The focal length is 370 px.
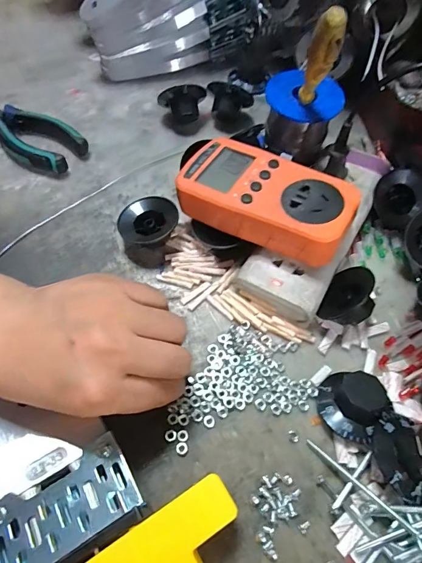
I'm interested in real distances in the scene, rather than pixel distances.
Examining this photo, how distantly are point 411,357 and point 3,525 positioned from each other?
0.273 m

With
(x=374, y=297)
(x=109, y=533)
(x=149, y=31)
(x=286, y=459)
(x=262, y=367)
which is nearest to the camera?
(x=109, y=533)

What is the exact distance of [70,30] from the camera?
1.492 feet

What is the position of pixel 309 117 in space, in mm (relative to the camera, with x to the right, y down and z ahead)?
(82, -135, 305)

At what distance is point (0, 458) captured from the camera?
0.691 ft

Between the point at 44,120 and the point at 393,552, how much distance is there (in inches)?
16.70

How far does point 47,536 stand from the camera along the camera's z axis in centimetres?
18.9

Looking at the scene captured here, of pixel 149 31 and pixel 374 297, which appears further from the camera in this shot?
pixel 149 31

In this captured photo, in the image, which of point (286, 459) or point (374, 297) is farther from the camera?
point (374, 297)

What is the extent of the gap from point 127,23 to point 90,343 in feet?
1.121

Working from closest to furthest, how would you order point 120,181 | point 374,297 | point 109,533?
point 109,533
point 374,297
point 120,181

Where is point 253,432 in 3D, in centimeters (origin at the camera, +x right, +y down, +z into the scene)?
(2.8, 9.9, 24.1)

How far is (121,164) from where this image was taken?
351mm

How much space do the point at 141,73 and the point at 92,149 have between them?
4.69 inches

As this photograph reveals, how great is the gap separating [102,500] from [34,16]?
1.821ft

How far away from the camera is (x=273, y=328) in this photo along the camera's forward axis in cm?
27.1

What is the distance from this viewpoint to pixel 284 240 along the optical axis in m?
0.255

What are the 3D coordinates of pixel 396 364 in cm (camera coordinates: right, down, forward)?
(13.3, 5.9, 26.5)

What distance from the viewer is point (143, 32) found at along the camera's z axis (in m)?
0.375

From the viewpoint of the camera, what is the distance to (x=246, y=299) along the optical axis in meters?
0.282

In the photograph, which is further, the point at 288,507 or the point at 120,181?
the point at 120,181

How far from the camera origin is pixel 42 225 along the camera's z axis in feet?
1.027

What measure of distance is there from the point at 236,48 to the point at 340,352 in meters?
0.353
